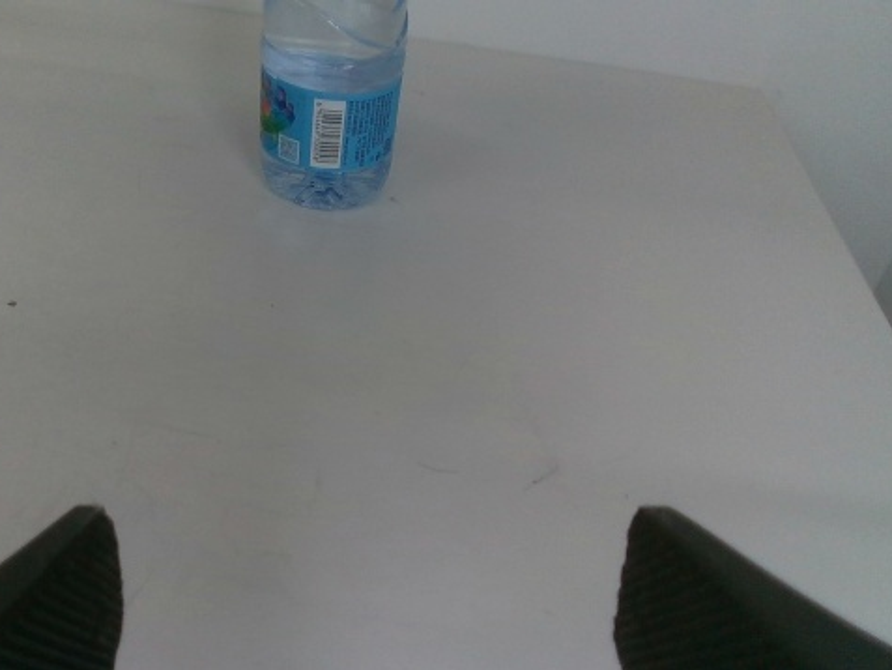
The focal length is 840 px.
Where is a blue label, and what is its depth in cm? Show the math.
Location: (324, 130)
Edges: (261, 117), (395, 127)
Size in the image = √((395 - 261)² + (127 - 117)²) = 134 px
Physical size ≈ 6.1 cm
Distance from the camera = focal length · physical size / size in the image = 840 · 6.1 / 134 = 38.2 cm
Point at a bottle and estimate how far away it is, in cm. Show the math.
Location: (333, 45)
Edges: (260, 101), (397, 106)
Size in the image = √((397 - 260)² + (106 - 101)²) = 137 px
Physical size ≈ 6.1 cm
Distance from the camera = focal length · physical size / size in the image = 840 · 6.1 / 137 = 37.4 cm
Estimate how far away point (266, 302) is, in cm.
34.8
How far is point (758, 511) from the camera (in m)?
0.288
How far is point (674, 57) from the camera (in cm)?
55.7
